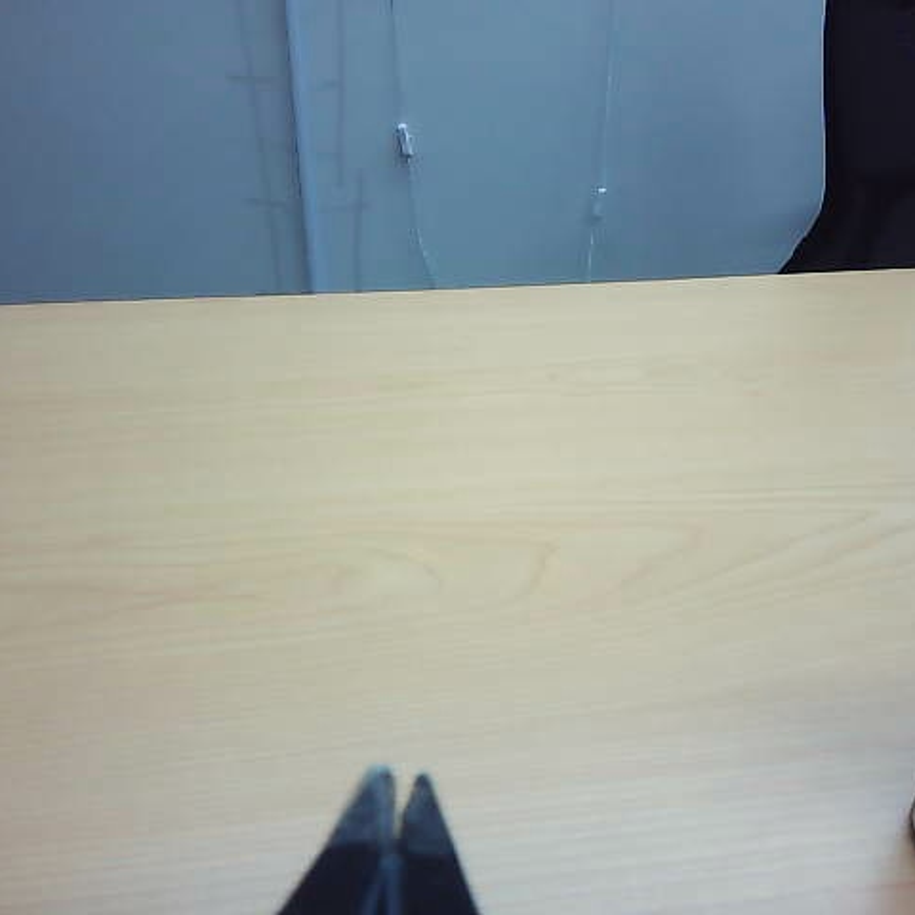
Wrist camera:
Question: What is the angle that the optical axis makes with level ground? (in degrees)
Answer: roughly 29°

